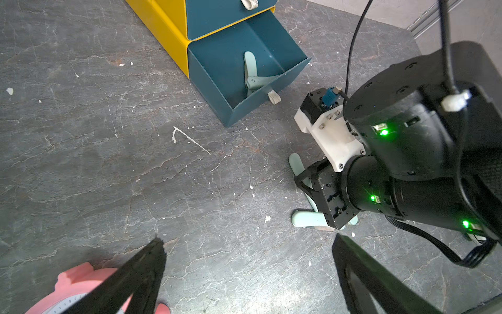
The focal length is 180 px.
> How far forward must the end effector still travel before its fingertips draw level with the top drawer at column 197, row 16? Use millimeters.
about 199mm
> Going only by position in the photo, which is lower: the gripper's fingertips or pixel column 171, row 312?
pixel column 171, row 312
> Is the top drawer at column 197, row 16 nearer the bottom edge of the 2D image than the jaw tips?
no
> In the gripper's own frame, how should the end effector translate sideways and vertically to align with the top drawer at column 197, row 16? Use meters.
left by 0.064m, up by 0.128m
